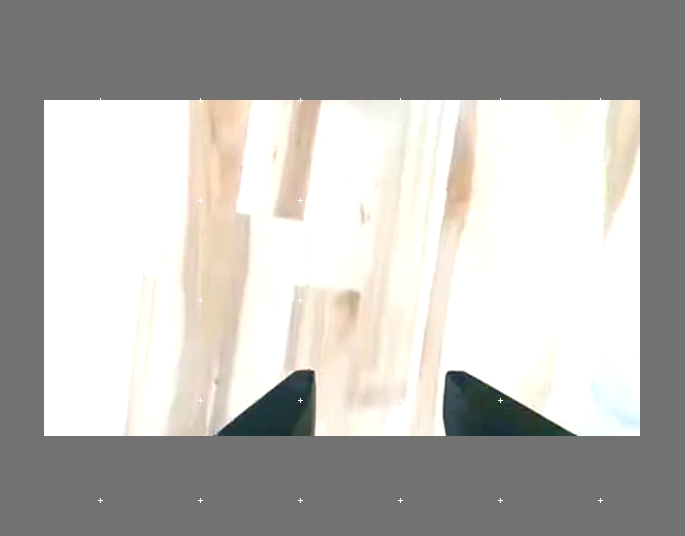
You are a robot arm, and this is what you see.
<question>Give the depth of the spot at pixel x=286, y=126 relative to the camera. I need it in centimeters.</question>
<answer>It's about 34.1 centimetres away.</answer>
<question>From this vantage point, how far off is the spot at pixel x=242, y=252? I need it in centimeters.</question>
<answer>It's roughly 33.9 centimetres from the lens.</answer>
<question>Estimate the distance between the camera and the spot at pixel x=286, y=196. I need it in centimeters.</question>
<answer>33.9 centimetres or so.</answer>
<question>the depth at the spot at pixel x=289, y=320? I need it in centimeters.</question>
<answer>Somewhere near 33.7 centimetres.</answer>
